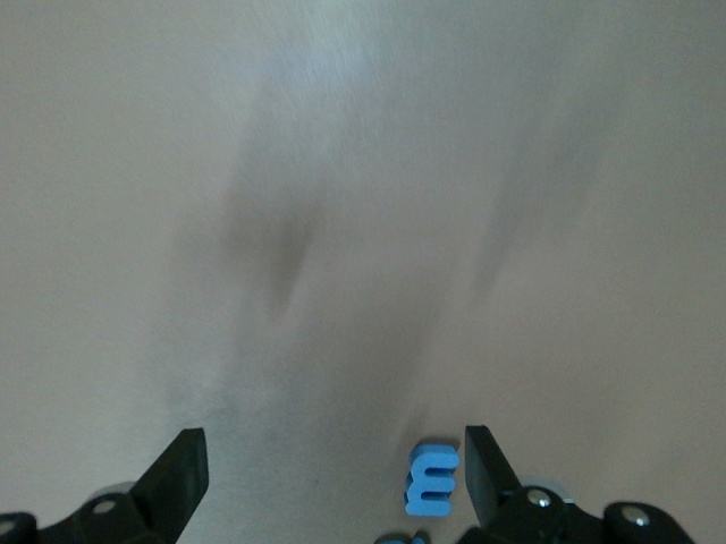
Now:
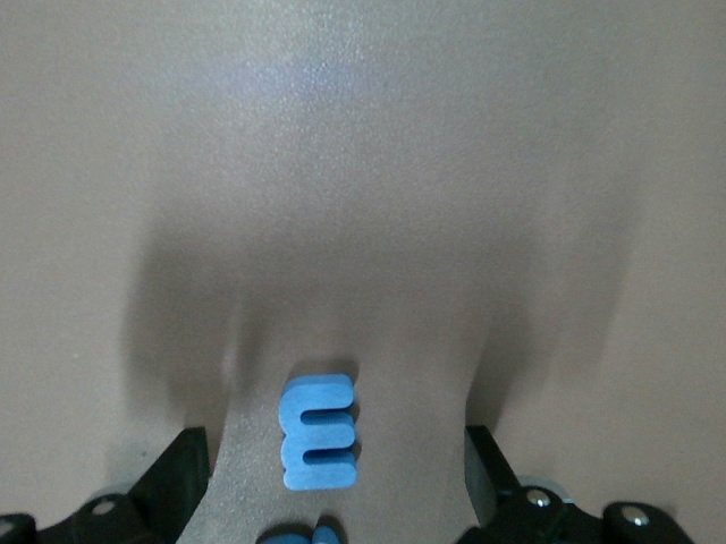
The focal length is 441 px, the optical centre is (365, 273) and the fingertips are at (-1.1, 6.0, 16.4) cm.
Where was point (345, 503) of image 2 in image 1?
[439, 525]
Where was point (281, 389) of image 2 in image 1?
[411, 451]
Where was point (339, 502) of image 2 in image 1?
[436, 524]
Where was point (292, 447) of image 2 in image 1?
[415, 488]
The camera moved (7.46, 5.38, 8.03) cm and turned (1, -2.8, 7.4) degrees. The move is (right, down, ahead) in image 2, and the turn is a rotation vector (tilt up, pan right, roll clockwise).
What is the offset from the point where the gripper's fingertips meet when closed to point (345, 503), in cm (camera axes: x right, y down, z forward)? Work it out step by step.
Match in image 1: (439, 525)
Lens distortion: small
Without the rotation = (439, 525) rotated by (-1, 2.8, -7.4) degrees = (495, 525)
Disparity in x = 495 - 345 = 150 px
Pixels from centre = 495 - 365 = 130 px
Depth = (focal length * move right - pixels from centre * move ahead) / disparity = (441 * 7.46 - 130 * 8.03) / 150 = (3289.86 - 1043.9) / 150 = 2245.96 / 150 = 15.0 cm
Right of the camera = (x - centre x) * depth / focal length = (345 - 365) * 15.0 / 441 = -0.7 cm
Down from the camera = (y - centre y) * depth / focal length = (503 - 273) * 15.0 / 441 = 7.8 cm
Offset = (right, down, depth) - fingertips = (-0.7, 7.8, 15.0) - (-1.1, 6.0, 16.4) = (0.4, 1.8, -1.4) cm
If I closed now, would that point be between the fingertips? maybe
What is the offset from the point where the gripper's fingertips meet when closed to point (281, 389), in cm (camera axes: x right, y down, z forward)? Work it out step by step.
Match in image 1: (411, 451)
Lens distortion: small
Without the rotation = (411, 451) rotated by (-1, 2.8, -7.4) degrees = (457, 452)
Disparity in x = 457 - 281 = 176 px
Pixels from centre = 457 - 365 = 92 px
Depth = (focal length * move right - pixels from centre * move ahead) / disparity = (441 * 7.46 - 92 * 8.03) / 176 = (3289.86 - 738.76) / 176 = 2551.1 / 176 = 14.5 cm
Right of the camera = (x - centre x) * depth / focal length = (281 - 365) * 14.5 / 441 = -2.8 cm
Down from the camera = (y - centre y) * depth / focal length = (389 - 273) * 14.5 / 441 = 3.8 cm
Offset = (right, down, depth) - fingertips = (-2.8, 3.8, 14.5) - (-1.1, 6.0, 16.4) = (-1.7, -2.2, -1.9) cm
If I closed now, would that point be between the fingertips? no
